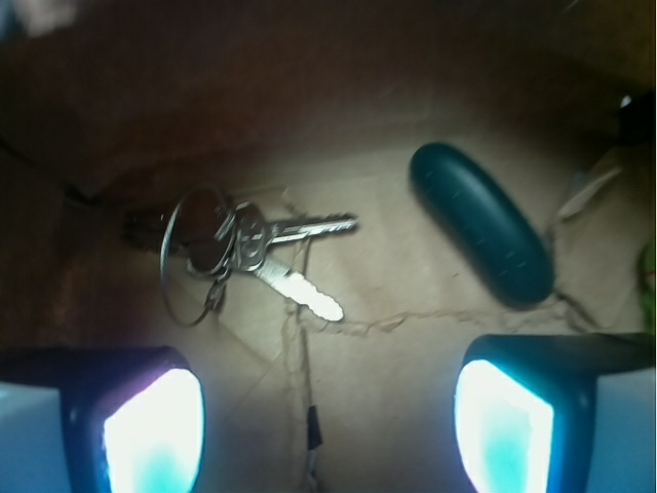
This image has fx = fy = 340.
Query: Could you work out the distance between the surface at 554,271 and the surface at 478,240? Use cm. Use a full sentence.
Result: The 3D distance between the surface at 554,271 and the surface at 478,240 comes to 3 centimeters.
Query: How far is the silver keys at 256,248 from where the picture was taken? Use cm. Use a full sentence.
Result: Relative to the camera, the silver keys at 256,248 sits at a depth of 14 centimeters.
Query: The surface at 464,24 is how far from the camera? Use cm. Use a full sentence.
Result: From the lens, the surface at 464,24 is about 11 centimeters away.
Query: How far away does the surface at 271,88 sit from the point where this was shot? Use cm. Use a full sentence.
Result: Along the camera's viewing axis, the surface at 271,88 is 13 centimeters out.
